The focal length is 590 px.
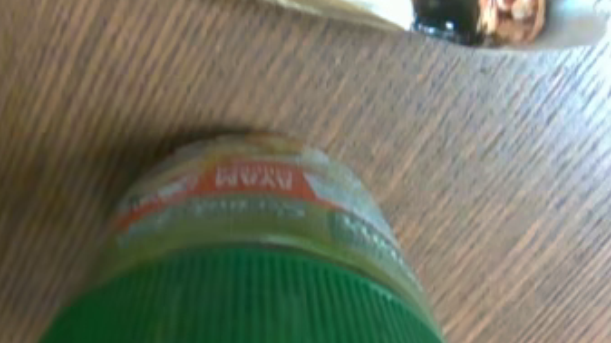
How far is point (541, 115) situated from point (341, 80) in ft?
0.147

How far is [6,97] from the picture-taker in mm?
125

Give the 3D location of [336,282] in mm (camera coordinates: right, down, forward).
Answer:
(4, 13, 71)

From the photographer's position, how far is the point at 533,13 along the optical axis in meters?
0.117

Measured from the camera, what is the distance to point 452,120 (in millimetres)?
136

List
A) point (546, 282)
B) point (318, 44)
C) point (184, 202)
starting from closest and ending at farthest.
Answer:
point (184, 202) → point (318, 44) → point (546, 282)

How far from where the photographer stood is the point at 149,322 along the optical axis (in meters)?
0.061

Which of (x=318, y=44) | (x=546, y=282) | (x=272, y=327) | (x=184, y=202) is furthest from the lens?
(x=546, y=282)

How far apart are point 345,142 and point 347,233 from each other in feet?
0.167

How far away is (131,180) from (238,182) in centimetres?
4.8

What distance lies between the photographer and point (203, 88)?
0.129 m

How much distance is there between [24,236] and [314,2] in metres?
0.089

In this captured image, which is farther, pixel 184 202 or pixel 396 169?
pixel 396 169

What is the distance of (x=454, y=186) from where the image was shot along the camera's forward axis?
0.463 ft

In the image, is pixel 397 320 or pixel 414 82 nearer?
pixel 397 320

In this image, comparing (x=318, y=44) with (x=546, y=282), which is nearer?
(x=318, y=44)

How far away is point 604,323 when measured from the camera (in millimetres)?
157

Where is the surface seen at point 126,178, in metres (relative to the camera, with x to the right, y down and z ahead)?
(-0.042, 0.002, 0.134)

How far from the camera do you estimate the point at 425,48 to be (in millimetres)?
130

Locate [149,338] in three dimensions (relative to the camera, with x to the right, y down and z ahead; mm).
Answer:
(-16, 17, 58)

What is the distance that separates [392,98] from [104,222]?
73mm

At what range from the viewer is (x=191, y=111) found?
13.0 centimetres
